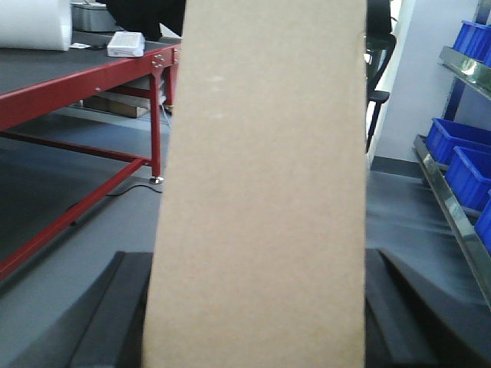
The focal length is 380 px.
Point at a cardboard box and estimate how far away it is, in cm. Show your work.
Pixel: (261, 191)
Opposite edges: (165, 183), (365, 184)
Size in the image = sqrt((365 - 165)^2 + (184 - 183)^2) = 200 px
Real size ≈ 4.3 cm
Depth = focal length * real size / size in the image = 380 * 4.3 / 200 = 8.2 cm
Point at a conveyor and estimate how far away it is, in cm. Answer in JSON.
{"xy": [53, 64], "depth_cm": 152.7}
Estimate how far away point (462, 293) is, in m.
1.632
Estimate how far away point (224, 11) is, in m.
0.089
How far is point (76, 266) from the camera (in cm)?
160.4
